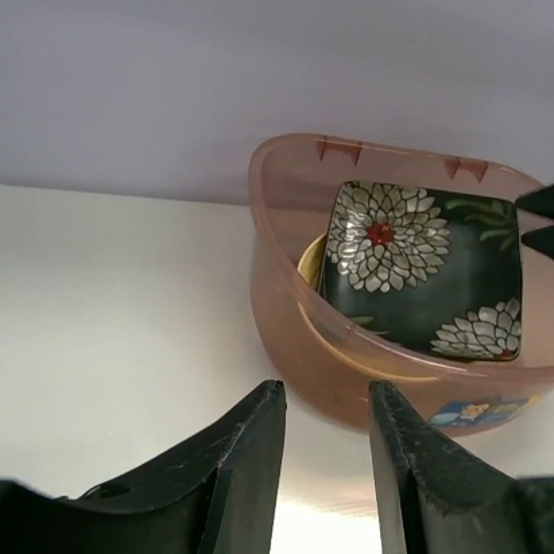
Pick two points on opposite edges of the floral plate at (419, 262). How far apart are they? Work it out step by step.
True span ≈ 20.1 cm
Opposite edges: (324, 257), (520, 285)
Span in pixels = √((520 - 324)² + (285 - 257)²) = 198 px
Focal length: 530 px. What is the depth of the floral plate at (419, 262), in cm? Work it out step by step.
Distance from the camera = focal length × true span / span in pixels = 530 × 20.1 / 198 = 53.8 cm
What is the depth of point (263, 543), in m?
0.12
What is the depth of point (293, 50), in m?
0.58
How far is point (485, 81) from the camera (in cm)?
67.4
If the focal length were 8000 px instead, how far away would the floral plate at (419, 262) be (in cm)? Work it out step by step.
Distance from the camera = focal length × true span / span in pixels = 8000 × 20.1 / 198 = 812.1 cm
